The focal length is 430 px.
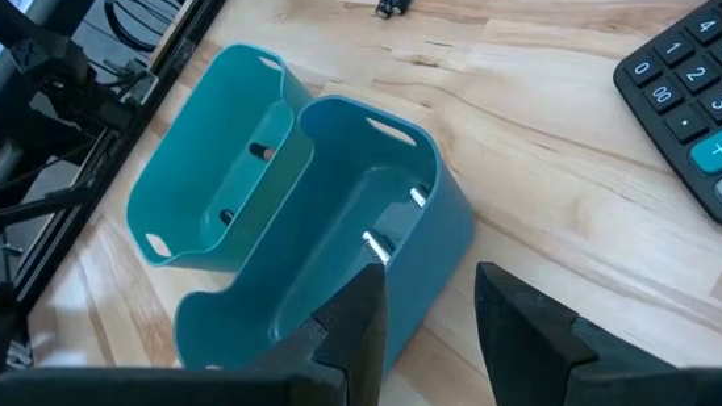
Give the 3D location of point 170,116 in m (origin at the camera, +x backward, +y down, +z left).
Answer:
(-0.670, -0.132, 0.290)

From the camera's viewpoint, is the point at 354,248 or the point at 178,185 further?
the point at 178,185

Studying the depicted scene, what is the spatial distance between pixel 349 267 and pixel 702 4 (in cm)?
27.1

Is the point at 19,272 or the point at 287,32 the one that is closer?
the point at 287,32

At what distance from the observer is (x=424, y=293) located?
0.249 metres

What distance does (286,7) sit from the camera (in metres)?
0.567

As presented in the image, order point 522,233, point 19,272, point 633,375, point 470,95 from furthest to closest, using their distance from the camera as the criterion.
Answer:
1. point 19,272
2. point 470,95
3. point 522,233
4. point 633,375

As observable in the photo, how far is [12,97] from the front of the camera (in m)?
0.905

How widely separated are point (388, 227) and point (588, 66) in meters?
0.173

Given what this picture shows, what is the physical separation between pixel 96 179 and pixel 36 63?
18.8 cm

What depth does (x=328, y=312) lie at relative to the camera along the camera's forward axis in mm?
77

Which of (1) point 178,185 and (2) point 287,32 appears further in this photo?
(2) point 287,32

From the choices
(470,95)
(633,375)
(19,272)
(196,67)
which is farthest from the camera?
(19,272)

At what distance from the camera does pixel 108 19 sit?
135.3 centimetres

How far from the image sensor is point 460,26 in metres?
0.355

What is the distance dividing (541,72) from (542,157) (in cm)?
6.6

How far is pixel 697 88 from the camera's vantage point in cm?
20.6

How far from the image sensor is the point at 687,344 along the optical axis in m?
0.186

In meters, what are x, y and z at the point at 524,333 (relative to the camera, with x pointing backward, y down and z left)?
(-0.078, 0.024, -0.031)

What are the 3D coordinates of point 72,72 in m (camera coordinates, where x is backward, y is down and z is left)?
(-0.607, -0.178, 0.393)

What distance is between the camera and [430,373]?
0.257 meters

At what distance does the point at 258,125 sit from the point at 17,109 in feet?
2.452

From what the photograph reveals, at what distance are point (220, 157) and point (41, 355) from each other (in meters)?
0.435
